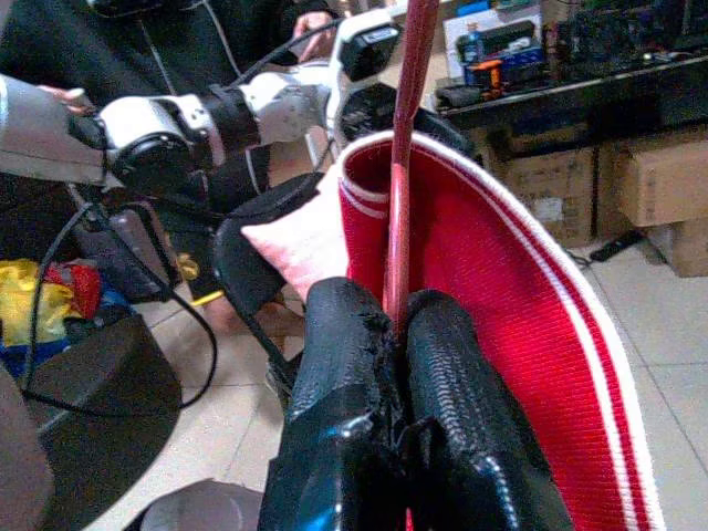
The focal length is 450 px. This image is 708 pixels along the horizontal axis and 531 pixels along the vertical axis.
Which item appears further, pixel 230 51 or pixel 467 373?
pixel 230 51

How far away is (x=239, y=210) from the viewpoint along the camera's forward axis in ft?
2.910

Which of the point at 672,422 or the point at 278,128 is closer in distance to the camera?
the point at 278,128

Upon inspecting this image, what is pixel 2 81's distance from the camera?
0.993ft

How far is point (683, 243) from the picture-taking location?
125.4 centimetres

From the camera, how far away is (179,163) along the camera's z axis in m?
0.379

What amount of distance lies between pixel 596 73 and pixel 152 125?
1193 mm

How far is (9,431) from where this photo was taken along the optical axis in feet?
0.829

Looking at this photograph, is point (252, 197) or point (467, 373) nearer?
point (467, 373)

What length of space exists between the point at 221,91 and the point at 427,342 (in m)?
0.392

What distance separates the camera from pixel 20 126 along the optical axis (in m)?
0.305

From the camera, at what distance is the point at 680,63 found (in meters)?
1.083

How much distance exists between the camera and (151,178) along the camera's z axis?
1.220 feet

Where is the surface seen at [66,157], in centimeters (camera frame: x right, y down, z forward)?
(-21.7, -8.0, 33.3)

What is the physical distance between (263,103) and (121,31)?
62.3 cm

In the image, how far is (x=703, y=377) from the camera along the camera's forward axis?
101.4 cm

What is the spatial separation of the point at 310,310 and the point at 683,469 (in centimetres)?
114.0

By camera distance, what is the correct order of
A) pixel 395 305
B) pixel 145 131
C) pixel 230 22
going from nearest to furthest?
pixel 395 305 → pixel 145 131 → pixel 230 22

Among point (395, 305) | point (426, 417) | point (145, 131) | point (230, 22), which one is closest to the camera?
point (426, 417)

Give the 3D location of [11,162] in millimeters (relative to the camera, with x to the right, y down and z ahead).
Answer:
(-244, -73, 315)

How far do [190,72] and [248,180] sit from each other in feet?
0.781

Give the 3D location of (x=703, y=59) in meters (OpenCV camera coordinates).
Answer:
(0.848, -0.497, 1.073)

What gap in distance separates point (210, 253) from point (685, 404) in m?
1.072
